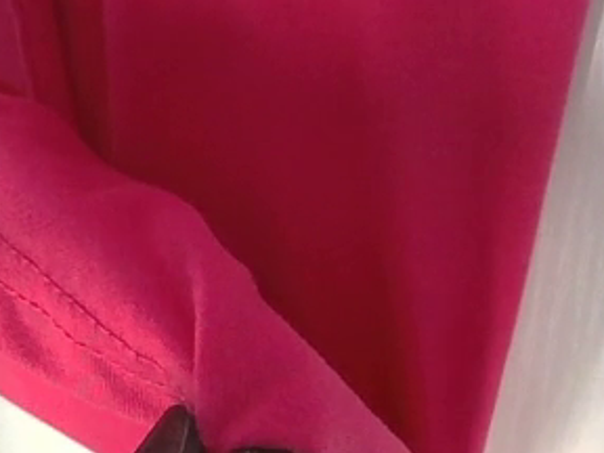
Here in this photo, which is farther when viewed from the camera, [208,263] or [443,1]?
[443,1]

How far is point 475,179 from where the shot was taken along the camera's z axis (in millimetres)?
185

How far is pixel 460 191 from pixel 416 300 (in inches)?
1.08

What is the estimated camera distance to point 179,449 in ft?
0.379

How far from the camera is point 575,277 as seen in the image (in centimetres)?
18.5

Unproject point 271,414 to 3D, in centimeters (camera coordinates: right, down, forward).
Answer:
(-0.5, 2.8, 13.1)

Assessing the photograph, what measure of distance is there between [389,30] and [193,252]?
0.063 m

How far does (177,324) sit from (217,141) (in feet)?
0.253

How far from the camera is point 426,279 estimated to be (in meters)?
0.197

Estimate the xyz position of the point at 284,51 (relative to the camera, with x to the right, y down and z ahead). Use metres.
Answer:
(-0.004, -0.037, 0.196)

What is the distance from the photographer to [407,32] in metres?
0.180

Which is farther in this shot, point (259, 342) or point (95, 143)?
point (95, 143)

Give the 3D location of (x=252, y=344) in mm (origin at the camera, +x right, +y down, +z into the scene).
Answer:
(-8, 18, 138)

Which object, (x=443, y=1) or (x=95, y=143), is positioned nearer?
(x=443, y=1)

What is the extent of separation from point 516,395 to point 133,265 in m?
0.098

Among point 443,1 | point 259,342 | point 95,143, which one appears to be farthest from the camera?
point 95,143

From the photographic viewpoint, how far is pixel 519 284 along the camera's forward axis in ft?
0.622

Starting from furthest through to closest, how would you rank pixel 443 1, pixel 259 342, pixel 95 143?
pixel 95 143
pixel 443 1
pixel 259 342

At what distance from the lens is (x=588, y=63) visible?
0.553 feet

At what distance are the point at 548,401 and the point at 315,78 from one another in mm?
87

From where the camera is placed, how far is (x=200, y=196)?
8.66 inches

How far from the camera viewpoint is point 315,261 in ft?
0.689

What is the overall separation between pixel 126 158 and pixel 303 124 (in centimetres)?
5.2
